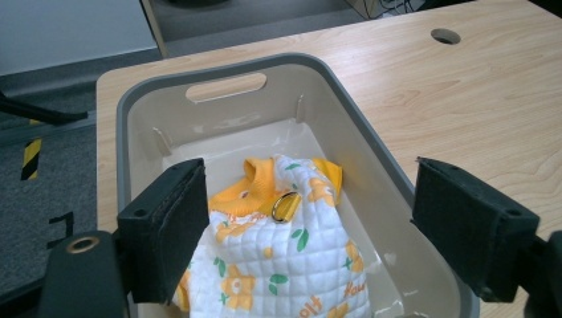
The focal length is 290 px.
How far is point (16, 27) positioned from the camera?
1079 mm

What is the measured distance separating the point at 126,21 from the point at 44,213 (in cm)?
80.8

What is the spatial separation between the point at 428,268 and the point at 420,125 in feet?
0.701

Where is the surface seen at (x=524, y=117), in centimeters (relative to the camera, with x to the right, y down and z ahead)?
(31.8, -5.5, 37.3)

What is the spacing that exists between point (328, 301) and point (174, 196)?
0.128m

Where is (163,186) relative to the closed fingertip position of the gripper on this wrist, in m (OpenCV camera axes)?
(-0.042, 0.000, -0.035)

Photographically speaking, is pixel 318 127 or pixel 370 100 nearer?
pixel 318 127

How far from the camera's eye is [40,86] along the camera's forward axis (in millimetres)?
1238

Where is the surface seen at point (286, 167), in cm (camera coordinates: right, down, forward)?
(0.5, 0.7, 23.4)

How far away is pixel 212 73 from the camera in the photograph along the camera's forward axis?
0.272 meters

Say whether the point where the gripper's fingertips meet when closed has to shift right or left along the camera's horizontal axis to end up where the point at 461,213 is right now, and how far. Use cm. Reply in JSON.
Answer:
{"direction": "right", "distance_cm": 3.9}

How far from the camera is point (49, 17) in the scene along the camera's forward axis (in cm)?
109.2

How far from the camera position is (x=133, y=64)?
1312mm

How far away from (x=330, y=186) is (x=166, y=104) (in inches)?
7.12

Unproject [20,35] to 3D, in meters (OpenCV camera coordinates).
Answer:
(-1.004, -0.478, 1.103)

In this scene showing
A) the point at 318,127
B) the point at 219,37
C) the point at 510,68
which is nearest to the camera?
the point at 318,127

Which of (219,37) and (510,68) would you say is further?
(219,37)

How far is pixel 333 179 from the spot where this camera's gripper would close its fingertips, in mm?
177

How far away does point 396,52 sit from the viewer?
0.450 meters

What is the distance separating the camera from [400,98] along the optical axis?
0.387m

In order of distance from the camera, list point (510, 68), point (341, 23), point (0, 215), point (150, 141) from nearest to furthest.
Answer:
point (150, 141)
point (510, 68)
point (0, 215)
point (341, 23)

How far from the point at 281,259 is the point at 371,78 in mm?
321

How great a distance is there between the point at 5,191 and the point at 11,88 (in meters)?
0.534

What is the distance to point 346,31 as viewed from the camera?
0.482m

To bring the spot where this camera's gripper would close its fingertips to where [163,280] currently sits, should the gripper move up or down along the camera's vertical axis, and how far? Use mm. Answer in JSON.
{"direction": "down", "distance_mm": 21}

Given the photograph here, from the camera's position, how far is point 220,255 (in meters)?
0.200

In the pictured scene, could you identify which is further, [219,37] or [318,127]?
[219,37]
